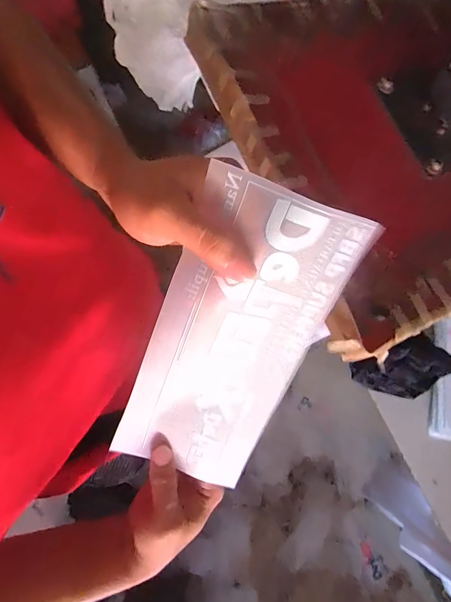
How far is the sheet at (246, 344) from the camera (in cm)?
24.0
